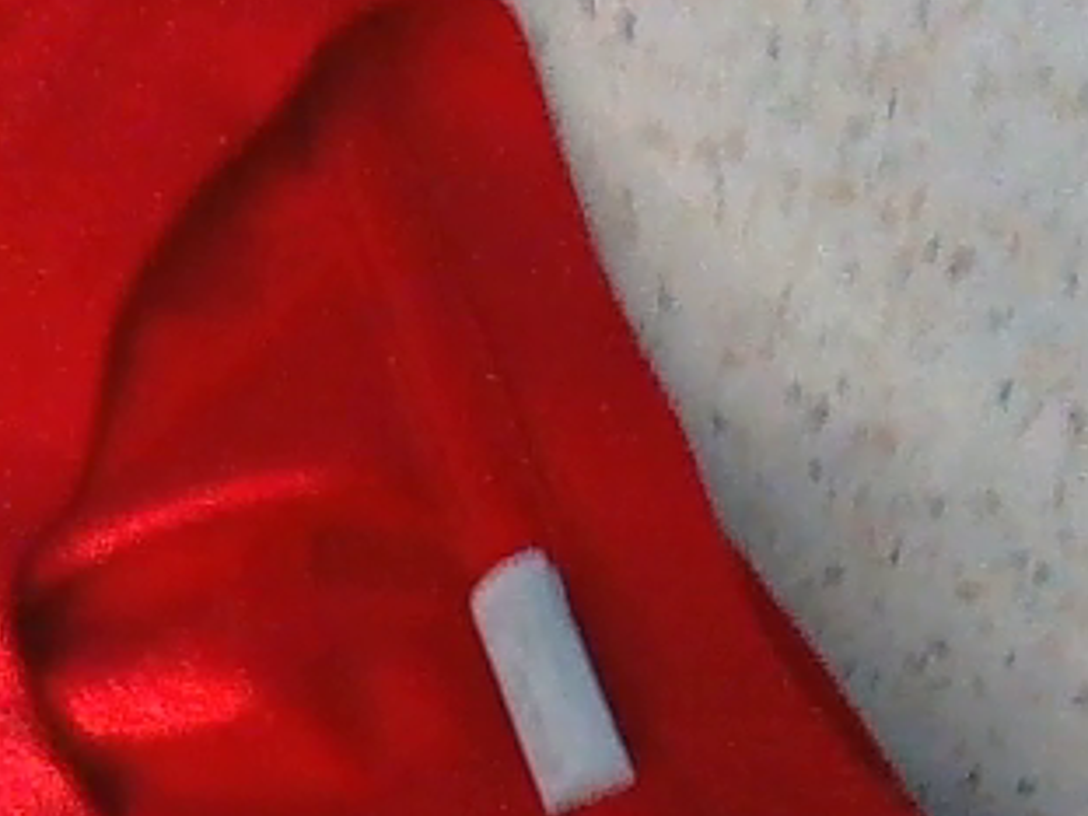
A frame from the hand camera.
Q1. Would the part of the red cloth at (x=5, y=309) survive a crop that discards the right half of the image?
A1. yes

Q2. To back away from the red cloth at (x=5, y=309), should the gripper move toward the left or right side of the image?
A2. right

